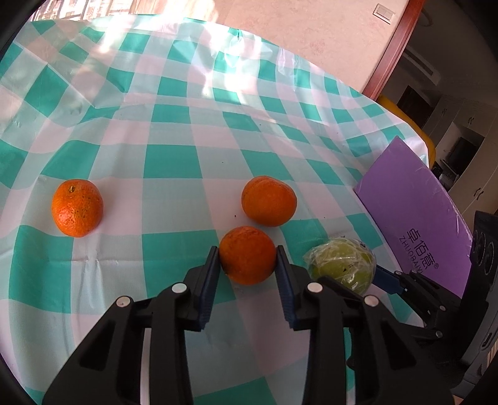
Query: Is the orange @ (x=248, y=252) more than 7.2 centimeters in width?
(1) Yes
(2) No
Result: (2) No
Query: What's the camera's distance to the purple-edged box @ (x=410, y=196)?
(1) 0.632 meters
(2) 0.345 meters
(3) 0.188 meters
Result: (3) 0.188 meters
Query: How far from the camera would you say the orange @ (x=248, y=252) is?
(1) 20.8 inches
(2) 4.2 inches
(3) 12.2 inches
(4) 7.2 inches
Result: (2) 4.2 inches
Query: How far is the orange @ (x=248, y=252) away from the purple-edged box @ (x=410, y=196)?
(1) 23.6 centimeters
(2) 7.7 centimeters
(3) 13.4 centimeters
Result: (1) 23.6 centimeters
